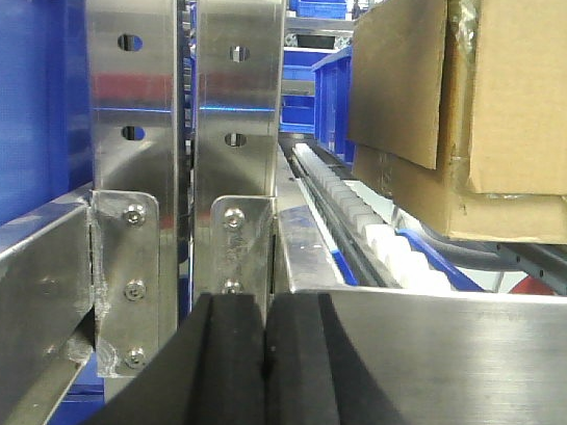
the spot at pixel (x=147, y=48) camera range = 26.6 centimeters.
deeper object, the spot at pixel (x=277, y=33) vs the spot at pixel (x=409, y=204) = The spot at pixel (x=409, y=204).
depth at the spot at pixel (x=142, y=128) = 27.1 centimeters.
additional distance the spot at pixel (x=409, y=69) beyond the spot at pixel (x=298, y=373) = 28.9 centimeters.
depth reading for the spot at pixel (x=145, y=120) = 26.9 centimeters.
